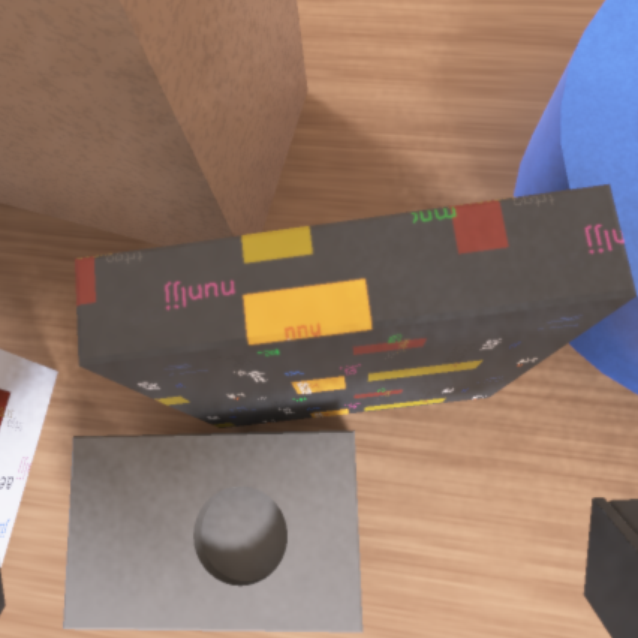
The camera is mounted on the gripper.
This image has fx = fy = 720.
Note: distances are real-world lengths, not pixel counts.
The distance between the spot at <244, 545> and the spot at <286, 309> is 8 centimetres.
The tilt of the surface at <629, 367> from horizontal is 90°.
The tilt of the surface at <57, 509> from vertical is 90°.
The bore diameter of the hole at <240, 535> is 2 centimetres.
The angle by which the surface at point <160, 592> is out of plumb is 90°.
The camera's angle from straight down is 13°.
